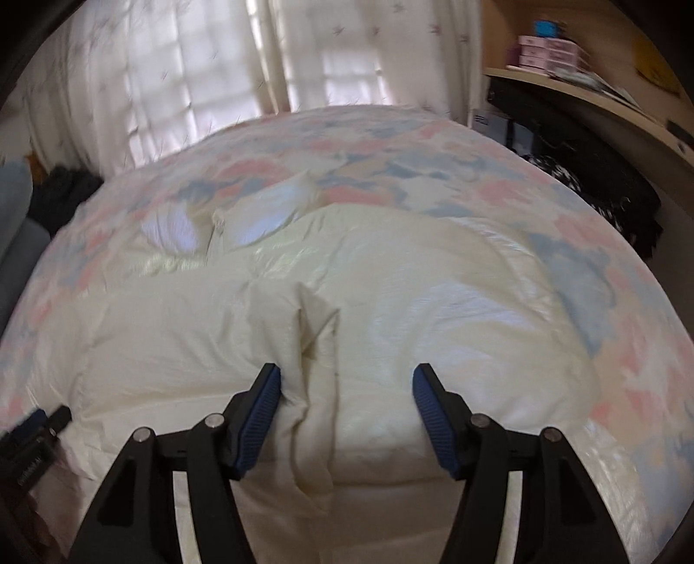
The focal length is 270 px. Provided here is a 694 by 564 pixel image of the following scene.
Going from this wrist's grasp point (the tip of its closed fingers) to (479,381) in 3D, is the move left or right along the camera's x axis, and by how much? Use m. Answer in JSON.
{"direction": "right", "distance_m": 0.065}

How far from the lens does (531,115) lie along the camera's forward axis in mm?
564

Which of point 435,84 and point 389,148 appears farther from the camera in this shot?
point 435,84

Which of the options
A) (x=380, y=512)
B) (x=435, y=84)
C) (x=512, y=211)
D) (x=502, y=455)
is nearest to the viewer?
(x=502, y=455)

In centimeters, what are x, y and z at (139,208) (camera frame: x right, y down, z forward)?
(-47.9, -20.8, 44.5)

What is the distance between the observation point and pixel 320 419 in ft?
0.37

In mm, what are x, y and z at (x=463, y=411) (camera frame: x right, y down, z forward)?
(40, 39, 80)

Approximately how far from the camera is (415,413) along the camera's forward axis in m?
0.12

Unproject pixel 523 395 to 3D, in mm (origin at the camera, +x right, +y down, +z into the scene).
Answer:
(89, 49, 107)

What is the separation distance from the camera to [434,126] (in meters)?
0.58

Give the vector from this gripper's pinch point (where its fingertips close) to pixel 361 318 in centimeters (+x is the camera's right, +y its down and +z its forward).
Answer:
(0.7, -2.5, 2.7)

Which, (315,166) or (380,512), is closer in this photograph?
(380,512)

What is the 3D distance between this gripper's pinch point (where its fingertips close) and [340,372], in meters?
0.01

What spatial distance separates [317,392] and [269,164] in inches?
19.35

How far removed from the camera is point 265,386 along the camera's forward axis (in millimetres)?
96

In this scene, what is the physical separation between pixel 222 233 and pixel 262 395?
0.753 feet

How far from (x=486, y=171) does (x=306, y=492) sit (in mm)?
506

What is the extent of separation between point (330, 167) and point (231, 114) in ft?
2.97

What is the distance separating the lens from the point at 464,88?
30.38 inches

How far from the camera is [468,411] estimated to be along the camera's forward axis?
0.261 ft

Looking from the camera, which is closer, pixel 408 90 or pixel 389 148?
pixel 389 148

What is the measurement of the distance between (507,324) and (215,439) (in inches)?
5.97

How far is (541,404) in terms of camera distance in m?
0.10

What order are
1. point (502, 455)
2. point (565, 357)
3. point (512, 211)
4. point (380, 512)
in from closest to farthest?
1. point (502, 455)
2. point (380, 512)
3. point (565, 357)
4. point (512, 211)

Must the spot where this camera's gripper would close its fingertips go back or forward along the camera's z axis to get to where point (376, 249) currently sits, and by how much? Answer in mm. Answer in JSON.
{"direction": "forward", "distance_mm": 60}

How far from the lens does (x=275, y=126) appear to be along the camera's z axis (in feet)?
2.36

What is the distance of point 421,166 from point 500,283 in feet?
1.11
